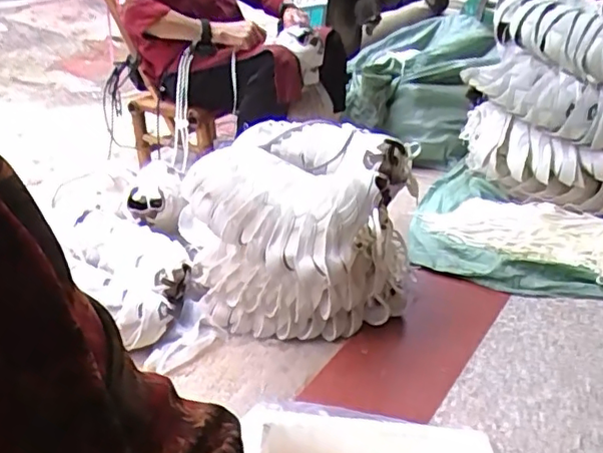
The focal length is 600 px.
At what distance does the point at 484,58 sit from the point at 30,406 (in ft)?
5.880

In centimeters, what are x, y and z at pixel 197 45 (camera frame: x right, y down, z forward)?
(-29.2, -50.9, 169.3)

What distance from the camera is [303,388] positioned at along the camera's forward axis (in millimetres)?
1089

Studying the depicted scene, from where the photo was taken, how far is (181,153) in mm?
1894

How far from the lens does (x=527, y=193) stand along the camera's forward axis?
157.9 cm

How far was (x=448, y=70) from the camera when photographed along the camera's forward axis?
6.018ft

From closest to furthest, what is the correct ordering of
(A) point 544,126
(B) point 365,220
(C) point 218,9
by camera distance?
(B) point 365,220, (A) point 544,126, (C) point 218,9

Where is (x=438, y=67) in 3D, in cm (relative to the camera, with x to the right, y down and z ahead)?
(42.5, -49.4, 186.8)

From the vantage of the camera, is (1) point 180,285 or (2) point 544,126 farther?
(2) point 544,126

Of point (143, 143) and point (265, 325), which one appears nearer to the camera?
point (265, 325)

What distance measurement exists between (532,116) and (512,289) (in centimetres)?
48.4

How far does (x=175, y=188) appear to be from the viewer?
146.5 centimetres

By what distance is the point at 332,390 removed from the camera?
1155mm

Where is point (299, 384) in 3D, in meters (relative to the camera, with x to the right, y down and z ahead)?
(-0.003, 0.297, 1.131)

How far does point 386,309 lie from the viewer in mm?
1257

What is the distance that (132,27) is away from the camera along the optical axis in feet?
5.179

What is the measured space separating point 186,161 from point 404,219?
712 mm

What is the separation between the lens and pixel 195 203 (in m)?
1.214

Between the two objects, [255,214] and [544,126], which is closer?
[255,214]

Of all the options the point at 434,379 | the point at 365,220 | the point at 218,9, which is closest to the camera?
the point at 365,220

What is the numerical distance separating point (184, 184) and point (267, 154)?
191 millimetres

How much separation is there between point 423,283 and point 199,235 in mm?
533

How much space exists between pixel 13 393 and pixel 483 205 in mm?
1577
